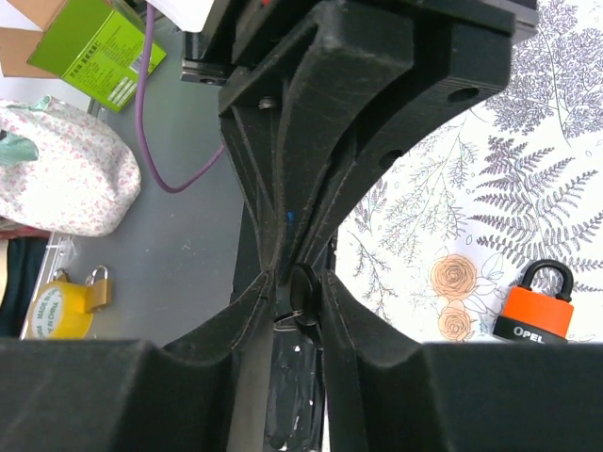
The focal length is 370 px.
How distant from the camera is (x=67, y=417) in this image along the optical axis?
0.030 meters

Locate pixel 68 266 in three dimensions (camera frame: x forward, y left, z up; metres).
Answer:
(0.638, 0.406, -0.062)

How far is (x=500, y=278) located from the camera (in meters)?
0.306

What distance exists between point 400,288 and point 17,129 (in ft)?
1.693

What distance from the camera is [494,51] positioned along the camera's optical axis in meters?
0.088

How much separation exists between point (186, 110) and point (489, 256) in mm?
498

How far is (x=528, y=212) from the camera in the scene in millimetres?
310

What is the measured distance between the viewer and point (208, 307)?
45.3cm

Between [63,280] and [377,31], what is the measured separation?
0.699 meters

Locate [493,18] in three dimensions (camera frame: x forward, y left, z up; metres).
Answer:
(0.085, -0.045, 0.049)

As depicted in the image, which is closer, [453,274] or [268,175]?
[268,175]

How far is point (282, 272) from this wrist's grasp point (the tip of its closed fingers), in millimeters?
8

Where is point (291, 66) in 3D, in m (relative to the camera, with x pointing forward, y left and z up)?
(0.098, 0.003, 0.043)

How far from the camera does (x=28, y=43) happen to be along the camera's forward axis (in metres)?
0.657

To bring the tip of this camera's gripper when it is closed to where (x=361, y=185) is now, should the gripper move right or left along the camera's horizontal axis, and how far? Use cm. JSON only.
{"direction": "right", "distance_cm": 2.2}

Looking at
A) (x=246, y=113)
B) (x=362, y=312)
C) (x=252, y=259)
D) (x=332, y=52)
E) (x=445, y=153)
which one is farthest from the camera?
(x=252, y=259)

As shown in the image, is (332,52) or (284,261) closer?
(332,52)

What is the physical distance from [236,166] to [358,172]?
6.0 cm

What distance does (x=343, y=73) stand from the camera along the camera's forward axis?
0.081 metres

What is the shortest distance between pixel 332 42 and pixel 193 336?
0.067 meters

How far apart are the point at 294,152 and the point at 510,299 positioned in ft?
0.821

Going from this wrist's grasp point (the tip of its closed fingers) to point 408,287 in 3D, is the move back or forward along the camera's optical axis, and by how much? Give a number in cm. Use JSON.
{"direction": "forward", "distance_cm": 19.2}

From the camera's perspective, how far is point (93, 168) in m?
0.532

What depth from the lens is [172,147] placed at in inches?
23.10

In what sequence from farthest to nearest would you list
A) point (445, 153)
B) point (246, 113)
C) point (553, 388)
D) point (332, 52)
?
point (445, 153) > point (246, 113) > point (332, 52) > point (553, 388)

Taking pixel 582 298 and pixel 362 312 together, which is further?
pixel 582 298

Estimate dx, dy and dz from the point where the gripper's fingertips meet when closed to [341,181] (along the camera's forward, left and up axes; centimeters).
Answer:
(-2.4, -1.5, 3.6)
